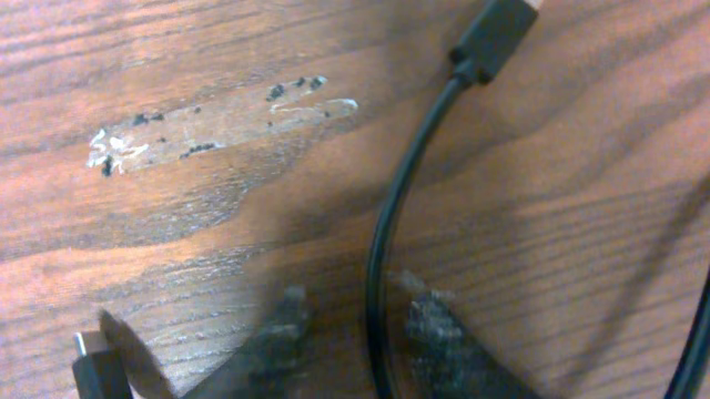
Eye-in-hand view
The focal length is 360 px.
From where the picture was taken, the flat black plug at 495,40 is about 105 mm away.
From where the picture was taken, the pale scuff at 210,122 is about 108 mm away.
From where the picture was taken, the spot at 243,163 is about 106 mm away.
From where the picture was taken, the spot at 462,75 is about 105 mm away.
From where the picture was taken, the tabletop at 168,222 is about 103 mm away.
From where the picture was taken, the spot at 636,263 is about 100 mm away.
